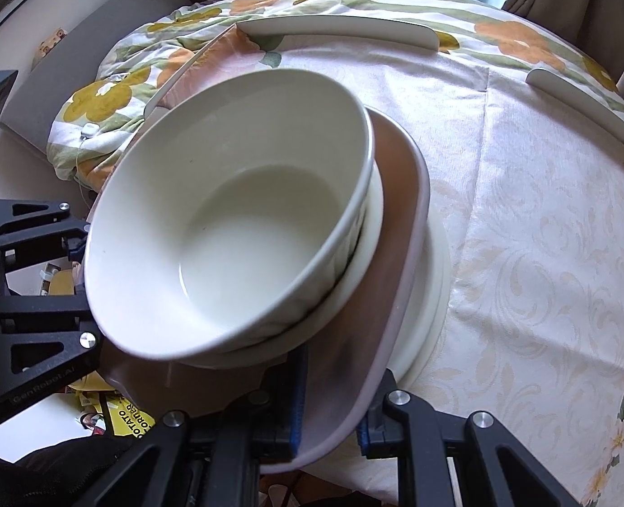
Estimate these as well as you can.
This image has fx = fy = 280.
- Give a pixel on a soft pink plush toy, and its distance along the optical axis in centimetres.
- There isn't a soft pink plush toy in this view.
- Does the photo show a deep white bowl?
- yes
- Please tell me the depth of the point at <513, 349> as seen from the camera.
- 12.6 cm or so.
- dist the point at <464, 123> to the point at <152, 268>?
- About 23.9 cm, straight-line.
